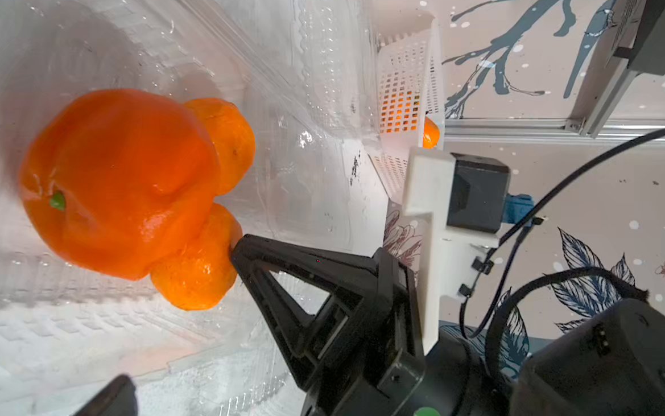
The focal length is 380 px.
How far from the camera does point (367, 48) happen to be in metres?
0.634

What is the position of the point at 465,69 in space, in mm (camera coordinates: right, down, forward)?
(268, -265, 763)

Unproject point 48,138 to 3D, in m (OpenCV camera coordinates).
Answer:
(-0.107, -0.025, 0.139)

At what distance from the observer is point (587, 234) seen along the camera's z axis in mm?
795

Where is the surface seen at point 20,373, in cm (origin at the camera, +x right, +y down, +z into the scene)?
(-13.9, 6.8, 17.3)

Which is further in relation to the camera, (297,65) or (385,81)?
(385,81)

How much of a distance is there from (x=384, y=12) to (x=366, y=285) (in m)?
0.586

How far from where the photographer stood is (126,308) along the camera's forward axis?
0.223 meters

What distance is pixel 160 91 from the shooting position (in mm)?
228

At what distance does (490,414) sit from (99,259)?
19.1cm

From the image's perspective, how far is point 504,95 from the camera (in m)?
0.821

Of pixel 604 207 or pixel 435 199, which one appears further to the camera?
pixel 604 207

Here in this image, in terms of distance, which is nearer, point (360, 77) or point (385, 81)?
point (360, 77)

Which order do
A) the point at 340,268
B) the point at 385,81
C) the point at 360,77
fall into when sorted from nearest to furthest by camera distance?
1. the point at 340,268
2. the point at 360,77
3. the point at 385,81

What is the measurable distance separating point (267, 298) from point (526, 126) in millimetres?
859

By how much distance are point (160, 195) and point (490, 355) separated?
191 mm

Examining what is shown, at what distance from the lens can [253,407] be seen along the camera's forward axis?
0.380 metres

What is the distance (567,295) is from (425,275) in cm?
72.1

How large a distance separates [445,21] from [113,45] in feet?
1.980

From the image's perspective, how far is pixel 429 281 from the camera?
19.0cm

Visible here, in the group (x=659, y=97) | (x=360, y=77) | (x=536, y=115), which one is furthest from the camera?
(x=536, y=115)

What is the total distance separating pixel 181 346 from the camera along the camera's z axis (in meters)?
0.272

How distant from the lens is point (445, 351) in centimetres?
20.8
